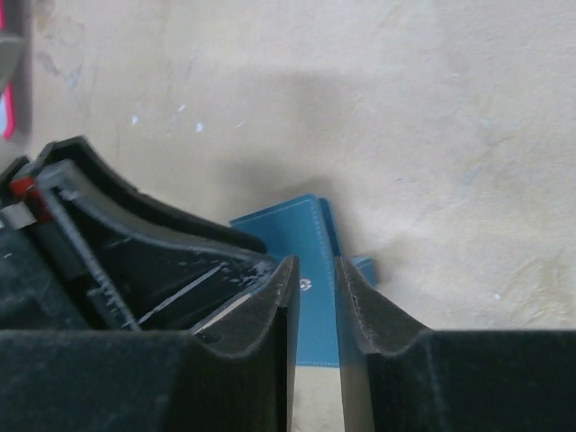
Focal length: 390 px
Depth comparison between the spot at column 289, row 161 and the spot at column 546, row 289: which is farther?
The more distant is the spot at column 289, row 161.

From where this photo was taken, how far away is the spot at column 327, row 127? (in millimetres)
234 mm or so.

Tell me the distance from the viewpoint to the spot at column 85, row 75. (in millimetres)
The depth is 350 mm.

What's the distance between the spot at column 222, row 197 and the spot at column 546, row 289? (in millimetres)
211 mm

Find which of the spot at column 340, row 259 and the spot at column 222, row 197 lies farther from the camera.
I'd go with the spot at column 222, row 197.

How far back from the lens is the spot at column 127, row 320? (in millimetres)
188 mm.

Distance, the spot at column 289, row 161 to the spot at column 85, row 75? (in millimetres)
Around 218 mm.

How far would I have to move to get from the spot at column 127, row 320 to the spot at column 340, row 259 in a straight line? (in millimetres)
Looks like 112 mm.

